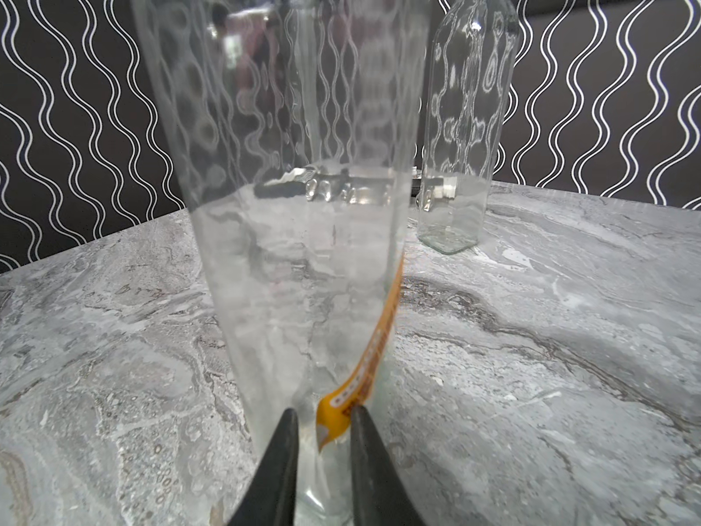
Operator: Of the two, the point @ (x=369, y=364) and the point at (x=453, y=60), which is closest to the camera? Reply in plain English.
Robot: That's the point @ (x=369, y=364).
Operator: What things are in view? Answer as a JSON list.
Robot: ["clear tapered container", "orange curved object", "clear glass bottle", "grey marbled surface", "dark wall with wavy white lines", "dark gripper fingers"]
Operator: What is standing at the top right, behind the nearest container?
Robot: It is a clear, glass-like bottle.
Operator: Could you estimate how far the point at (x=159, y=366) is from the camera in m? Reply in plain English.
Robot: Maybe 0.210 metres.
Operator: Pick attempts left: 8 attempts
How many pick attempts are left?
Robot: There are 8 attempts left.
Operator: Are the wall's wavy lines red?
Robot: No, they're white.
